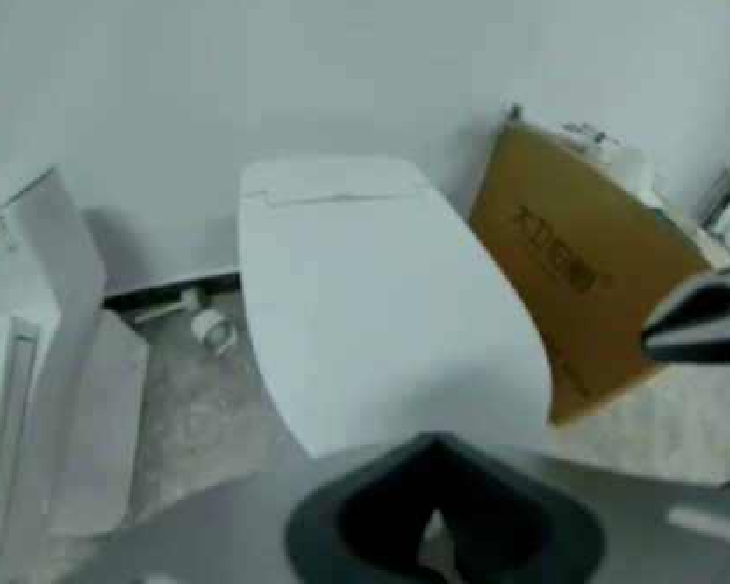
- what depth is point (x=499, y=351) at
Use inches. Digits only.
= 11.6
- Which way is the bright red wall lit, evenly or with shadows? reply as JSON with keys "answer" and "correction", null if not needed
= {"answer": "with some soft shadows", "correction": "the wall is pale grey or white, not bright red"}
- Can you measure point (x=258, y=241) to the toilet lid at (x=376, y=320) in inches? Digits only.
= 8.5
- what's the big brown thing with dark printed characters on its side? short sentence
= It's a cardboard box leaning at an angle.
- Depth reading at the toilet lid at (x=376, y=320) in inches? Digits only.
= 12.4
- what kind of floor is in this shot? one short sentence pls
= It's a bare, rough grey floor that looks like concrete.
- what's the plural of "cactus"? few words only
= cacti or cactuses
